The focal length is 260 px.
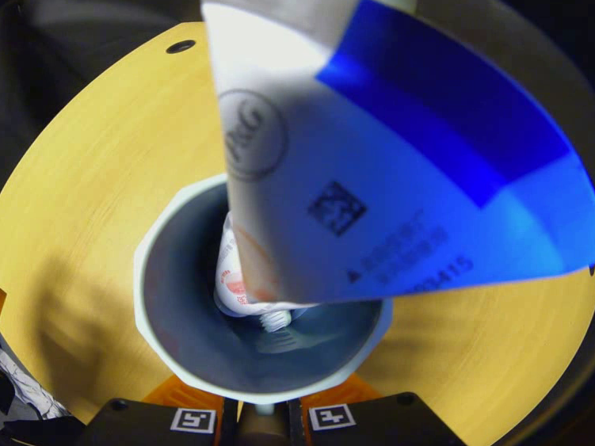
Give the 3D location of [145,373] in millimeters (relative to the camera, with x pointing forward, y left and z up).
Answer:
(197, 162, -192)

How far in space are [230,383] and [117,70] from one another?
2.017 feet

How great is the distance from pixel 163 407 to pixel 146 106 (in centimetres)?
41.7

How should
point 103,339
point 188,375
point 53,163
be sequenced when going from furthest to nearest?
1. point 53,163
2. point 103,339
3. point 188,375

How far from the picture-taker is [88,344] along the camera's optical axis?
0.663 feet

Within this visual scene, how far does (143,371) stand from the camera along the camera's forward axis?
0.649 feet

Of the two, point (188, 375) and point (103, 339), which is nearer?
point (188, 375)

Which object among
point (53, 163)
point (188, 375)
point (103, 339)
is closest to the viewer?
point (188, 375)

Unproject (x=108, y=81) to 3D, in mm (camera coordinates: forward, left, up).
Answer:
(329, 365, 339)

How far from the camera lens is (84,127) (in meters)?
0.303

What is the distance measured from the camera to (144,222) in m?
0.251

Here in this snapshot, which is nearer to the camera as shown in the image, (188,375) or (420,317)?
(188,375)

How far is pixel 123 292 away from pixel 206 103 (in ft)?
0.994

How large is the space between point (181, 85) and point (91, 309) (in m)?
0.396

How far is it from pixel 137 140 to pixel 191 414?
0.359 m

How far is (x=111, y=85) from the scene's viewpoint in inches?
12.71

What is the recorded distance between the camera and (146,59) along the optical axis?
344 millimetres

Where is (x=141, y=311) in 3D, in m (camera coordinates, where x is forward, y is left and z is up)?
(0.060, 0.045, -0.030)

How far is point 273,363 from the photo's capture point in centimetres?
8.0

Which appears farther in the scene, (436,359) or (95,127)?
(95,127)

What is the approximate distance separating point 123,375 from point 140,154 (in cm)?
32.5

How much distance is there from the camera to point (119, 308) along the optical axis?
21.9cm

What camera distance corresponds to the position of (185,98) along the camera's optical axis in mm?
309
